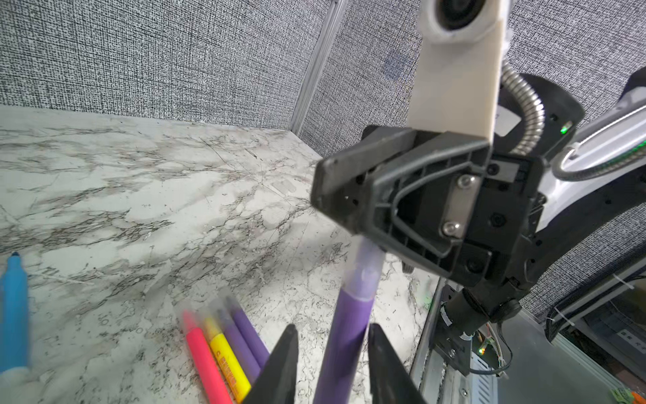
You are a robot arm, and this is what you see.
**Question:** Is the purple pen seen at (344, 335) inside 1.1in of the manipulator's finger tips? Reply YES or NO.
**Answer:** YES

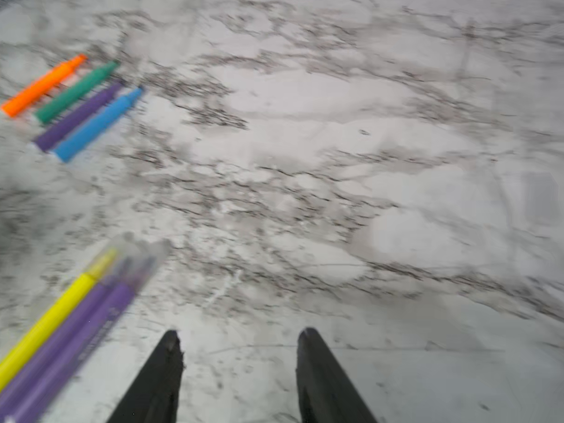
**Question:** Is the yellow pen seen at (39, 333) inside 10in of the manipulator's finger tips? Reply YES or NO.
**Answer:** YES

